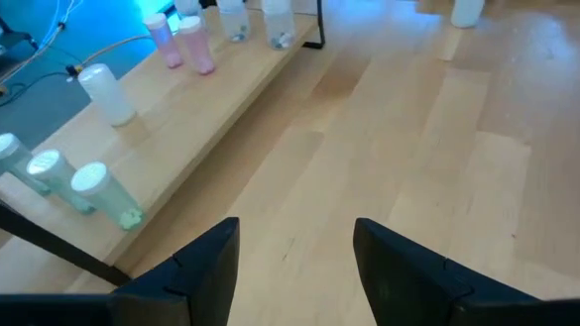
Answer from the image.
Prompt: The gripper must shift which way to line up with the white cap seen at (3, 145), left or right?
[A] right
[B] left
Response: [B] left

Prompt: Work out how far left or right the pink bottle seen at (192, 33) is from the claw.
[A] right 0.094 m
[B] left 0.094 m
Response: [B] left 0.094 m

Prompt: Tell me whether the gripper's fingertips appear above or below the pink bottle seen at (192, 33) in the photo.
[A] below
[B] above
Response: [A] below

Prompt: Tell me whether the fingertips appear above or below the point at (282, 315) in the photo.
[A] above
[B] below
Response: [A] above

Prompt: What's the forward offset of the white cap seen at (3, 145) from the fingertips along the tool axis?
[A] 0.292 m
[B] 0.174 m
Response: [B] 0.174 m

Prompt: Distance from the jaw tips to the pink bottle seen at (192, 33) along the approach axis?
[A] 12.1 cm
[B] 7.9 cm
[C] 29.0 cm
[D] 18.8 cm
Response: [C] 29.0 cm

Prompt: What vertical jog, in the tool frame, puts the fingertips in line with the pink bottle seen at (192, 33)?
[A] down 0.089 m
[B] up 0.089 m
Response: [B] up 0.089 m

